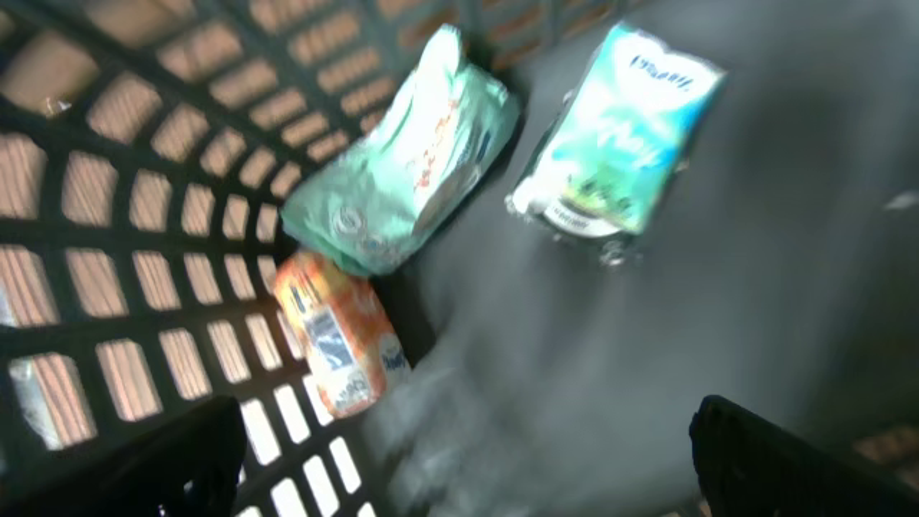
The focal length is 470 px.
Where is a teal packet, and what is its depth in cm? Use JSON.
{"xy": [368, 208], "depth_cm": 20.5}
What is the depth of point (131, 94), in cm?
15.0
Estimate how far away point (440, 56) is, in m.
0.194
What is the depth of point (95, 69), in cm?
13.7
